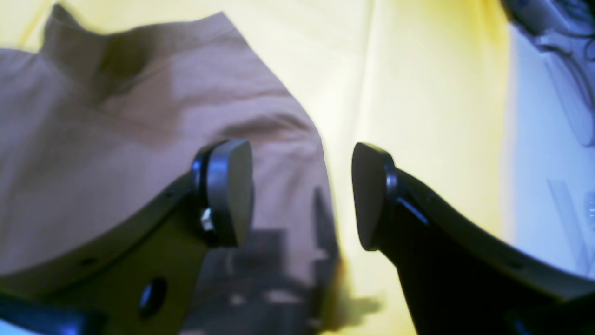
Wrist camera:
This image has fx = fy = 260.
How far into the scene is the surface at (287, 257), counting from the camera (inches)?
about 7.5 in
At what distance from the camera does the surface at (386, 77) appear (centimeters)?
about 26.9 cm
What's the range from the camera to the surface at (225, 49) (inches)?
about 8.0 in
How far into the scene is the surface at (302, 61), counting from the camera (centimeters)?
about 23.2 cm
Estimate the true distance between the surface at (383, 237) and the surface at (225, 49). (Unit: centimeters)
about 18.7 cm
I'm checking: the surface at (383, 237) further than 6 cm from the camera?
yes
